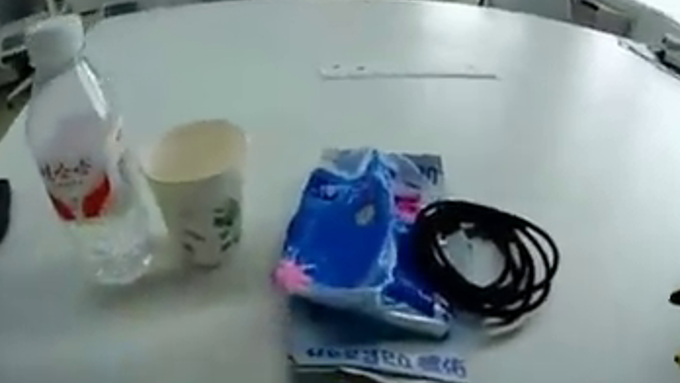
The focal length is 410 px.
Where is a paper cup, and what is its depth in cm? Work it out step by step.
Location: (202, 149)
Edges: (189, 260), (198, 121)
Size in the image = sqrt((198 - 189)^2 + (260 - 121)^2) = 139 px
Physical size: about 9.3 cm
Depth = focal length * physical size / size in the image = 410 * 9.3 / 139 = 27.4 cm
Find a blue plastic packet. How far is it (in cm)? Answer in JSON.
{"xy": [346, 247], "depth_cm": 26.0}
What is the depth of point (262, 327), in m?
0.24
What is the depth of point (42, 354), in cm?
20.6
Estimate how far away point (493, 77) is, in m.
0.60
